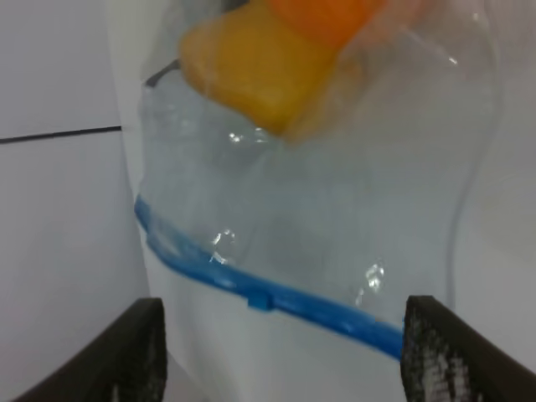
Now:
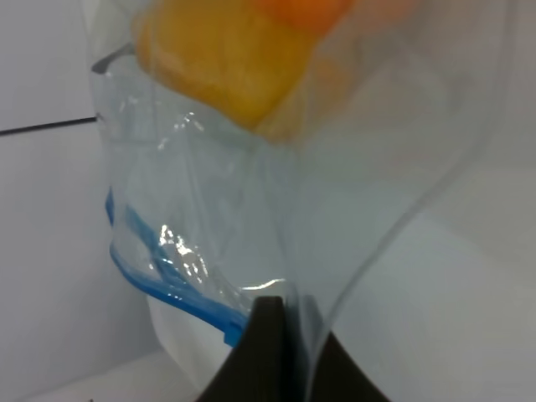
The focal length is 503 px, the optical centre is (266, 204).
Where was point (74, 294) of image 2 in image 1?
[83, 295]
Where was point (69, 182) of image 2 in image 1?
[84, 188]
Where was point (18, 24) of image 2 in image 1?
[45, 39]
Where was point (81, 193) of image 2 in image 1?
[95, 198]
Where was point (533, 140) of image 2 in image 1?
[489, 132]
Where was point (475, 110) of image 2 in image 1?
[447, 110]
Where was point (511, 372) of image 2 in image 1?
[475, 321]
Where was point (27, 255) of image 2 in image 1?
[41, 256]
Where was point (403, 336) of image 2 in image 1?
[390, 302]
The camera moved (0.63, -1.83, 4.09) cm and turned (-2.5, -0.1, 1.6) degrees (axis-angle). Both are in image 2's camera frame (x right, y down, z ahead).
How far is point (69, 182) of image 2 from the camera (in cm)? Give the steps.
Match in image 1: (84, 188)
Lens distortion: small
Without the rotation = (84, 188) rotated by (2.5, 0.1, -1.6) degrees = (84, 171)
Disparity in x = 84 - 69 = 15 px
Pixels from centre = 84 - 266 = -182 px
Depth = (focal length * move right - pixels from centre * move ahead) / disparity = (503 * 0.63 - (-182) * 4.09) / 15 = (316.89 - (-744.38)) / 15 = 1061.27 / 15 = 70.8 cm
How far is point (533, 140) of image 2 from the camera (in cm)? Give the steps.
Match in image 1: (489, 132)
Lens distortion: small
Without the rotation = (489, 132) rotated by (2.5, 0.1, -1.6) degrees = (489, 103)
Disparity in x = 489 - 533 = -44 px
Pixels from centre = 489 - 266 = 223 px
Depth = (focal length * move right - pixels from centre * move ahead) / disparity = (503 * 0.63 - 223 * 4.09) / (-44) = (316.89 - 912.07) / (-44) = -595.18 / (-44) = 13.5 cm
